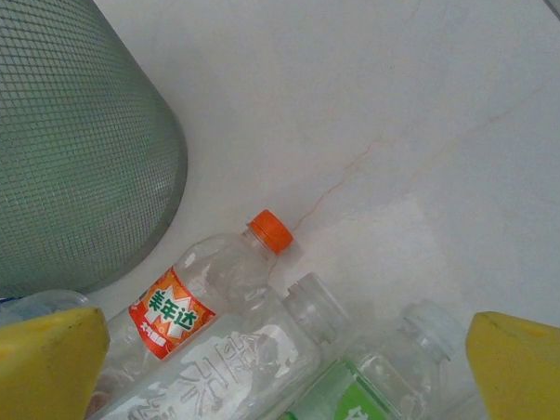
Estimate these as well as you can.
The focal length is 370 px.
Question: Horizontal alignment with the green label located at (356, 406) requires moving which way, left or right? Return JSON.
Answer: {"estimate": "right"}

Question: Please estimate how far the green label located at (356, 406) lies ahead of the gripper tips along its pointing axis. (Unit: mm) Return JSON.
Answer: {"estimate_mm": 53}

